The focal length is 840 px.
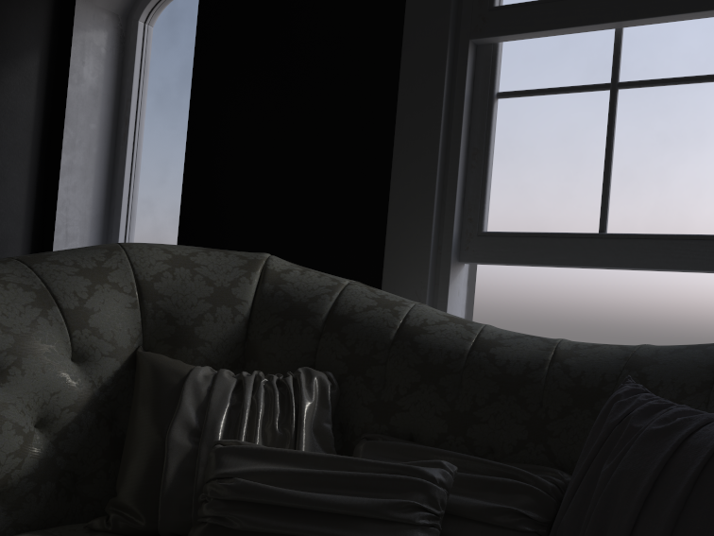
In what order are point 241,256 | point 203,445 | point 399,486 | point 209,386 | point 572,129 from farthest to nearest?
1. point 572,129
2. point 241,256
3. point 209,386
4. point 203,445
5. point 399,486

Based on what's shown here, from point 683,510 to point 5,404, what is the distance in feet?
4.67

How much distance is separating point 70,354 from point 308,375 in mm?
575

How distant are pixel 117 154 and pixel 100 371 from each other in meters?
2.45

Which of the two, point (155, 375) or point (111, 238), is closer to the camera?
point (155, 375)

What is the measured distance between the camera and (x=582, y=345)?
200 centimetres

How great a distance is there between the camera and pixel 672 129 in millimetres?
2420

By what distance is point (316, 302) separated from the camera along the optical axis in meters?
2.27

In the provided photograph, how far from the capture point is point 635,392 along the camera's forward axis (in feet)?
5.43

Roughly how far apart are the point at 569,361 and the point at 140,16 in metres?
3.20

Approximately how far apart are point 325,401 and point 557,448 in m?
0.57

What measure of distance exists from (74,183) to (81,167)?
0.09 meters

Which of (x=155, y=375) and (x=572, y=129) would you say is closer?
(x=155, y=375)

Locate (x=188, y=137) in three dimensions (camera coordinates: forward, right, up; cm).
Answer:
(360, -71, 55)

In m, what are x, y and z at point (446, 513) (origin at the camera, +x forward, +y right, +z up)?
(1.73, 0.19, -0.51)

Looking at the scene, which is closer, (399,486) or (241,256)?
(399,486)

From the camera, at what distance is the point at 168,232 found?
4.10 meters

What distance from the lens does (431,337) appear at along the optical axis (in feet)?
6.97

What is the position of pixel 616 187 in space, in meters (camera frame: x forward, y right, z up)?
(2.50, 0.78, 0.24)

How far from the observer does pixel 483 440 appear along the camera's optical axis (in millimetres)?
1914

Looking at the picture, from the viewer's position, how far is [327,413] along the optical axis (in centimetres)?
203

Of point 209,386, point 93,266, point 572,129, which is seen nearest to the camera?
point 209,386

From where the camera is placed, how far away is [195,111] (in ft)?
11.8
